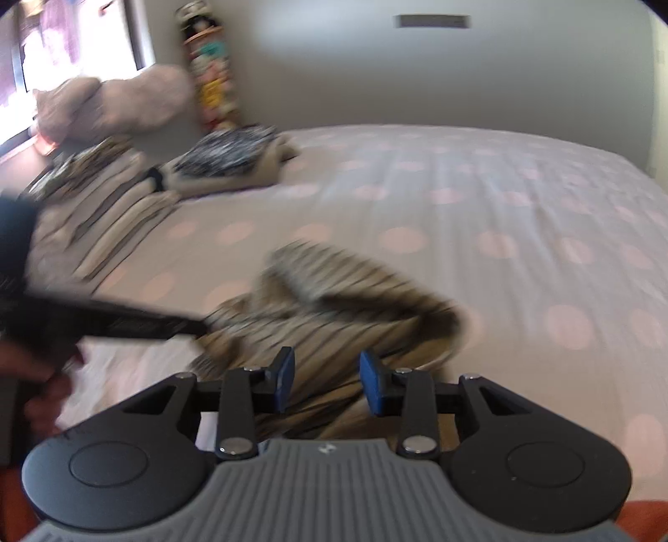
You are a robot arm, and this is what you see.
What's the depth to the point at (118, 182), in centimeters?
51.9
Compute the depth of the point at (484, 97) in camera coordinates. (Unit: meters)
1.453
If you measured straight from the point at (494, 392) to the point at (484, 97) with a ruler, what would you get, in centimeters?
198.2
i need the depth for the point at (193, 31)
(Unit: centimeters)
141.7
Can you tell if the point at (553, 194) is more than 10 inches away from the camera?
yes
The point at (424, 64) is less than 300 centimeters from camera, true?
yes
